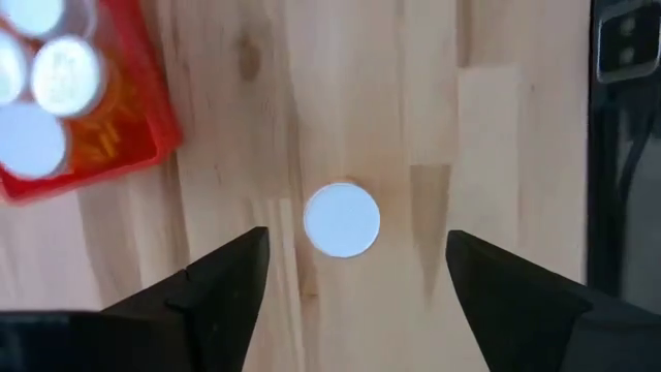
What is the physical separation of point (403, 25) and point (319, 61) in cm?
6.7

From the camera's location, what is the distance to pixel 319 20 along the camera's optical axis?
0.814ft

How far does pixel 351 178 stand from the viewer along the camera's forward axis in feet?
0.860

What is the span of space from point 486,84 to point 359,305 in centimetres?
19.9

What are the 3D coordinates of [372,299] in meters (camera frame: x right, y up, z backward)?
(0.033, -0.090, -0.274)

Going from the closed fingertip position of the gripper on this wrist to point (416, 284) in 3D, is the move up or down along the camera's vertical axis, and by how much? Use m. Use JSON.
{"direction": "down", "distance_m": 0.058}

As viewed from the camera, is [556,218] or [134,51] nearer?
[134,51]

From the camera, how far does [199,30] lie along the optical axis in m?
0.252

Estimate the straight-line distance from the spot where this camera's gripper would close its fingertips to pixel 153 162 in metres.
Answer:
0.161

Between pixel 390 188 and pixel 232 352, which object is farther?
pixel 390 188

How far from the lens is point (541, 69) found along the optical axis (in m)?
0.246

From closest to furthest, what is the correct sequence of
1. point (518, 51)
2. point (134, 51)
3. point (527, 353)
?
1. point (527, 353)
2. point (134, 51)
3. point (518, 51)

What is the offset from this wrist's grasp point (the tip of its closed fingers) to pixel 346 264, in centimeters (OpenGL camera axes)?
(0.1, -4.2, -16.1)

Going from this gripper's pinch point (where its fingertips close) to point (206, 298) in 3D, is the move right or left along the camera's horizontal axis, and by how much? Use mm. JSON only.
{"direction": "left", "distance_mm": 34}

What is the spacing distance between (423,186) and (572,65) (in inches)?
5.51

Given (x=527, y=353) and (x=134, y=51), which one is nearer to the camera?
(x=527, y=353)

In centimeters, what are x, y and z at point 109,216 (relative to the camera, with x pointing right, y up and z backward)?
(-18.3, -2.3, -27.3)

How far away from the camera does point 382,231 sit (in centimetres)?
26.6

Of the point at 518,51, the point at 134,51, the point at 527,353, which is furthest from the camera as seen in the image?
the point at 518,51

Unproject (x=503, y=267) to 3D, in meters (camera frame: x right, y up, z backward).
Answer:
(0.040, -0.018, -0.078)

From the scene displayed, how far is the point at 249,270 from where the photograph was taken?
86 mm

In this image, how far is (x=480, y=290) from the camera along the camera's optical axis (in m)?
0.087

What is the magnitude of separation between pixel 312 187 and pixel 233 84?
0.100m

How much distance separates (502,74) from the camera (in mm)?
248

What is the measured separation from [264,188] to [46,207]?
0.184 metres

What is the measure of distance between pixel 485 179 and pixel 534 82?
0.080 metres

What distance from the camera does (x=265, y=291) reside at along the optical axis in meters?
0.276
